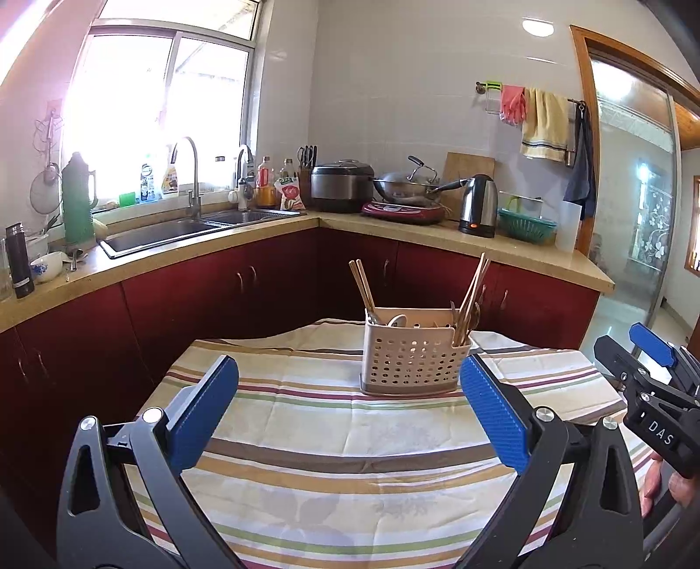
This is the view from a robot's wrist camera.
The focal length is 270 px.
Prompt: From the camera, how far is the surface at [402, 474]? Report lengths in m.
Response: About 0.29 m

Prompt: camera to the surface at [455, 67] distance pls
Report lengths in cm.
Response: About 101 cm

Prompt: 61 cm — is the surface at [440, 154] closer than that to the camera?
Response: No

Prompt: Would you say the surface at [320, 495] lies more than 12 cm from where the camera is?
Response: Yes

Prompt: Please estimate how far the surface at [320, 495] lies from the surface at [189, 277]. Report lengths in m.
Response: About 0.62 m

